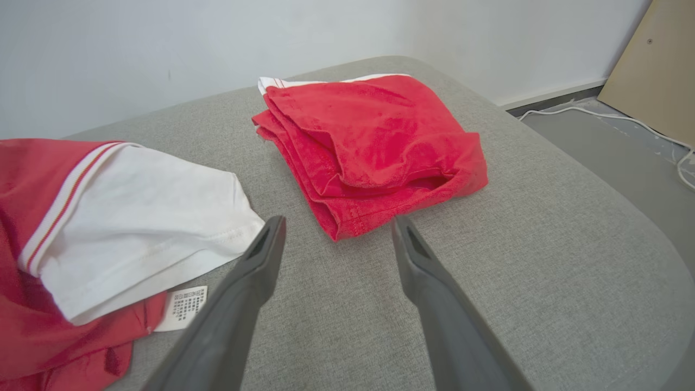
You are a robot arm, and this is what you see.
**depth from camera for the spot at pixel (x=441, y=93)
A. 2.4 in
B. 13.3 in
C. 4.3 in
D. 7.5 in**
B

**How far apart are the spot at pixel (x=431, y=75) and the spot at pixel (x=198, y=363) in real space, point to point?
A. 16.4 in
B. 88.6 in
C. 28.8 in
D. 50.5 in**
A

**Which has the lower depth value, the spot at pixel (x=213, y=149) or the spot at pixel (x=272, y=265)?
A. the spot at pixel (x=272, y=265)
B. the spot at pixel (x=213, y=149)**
A

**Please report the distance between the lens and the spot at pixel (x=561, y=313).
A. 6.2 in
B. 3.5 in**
A

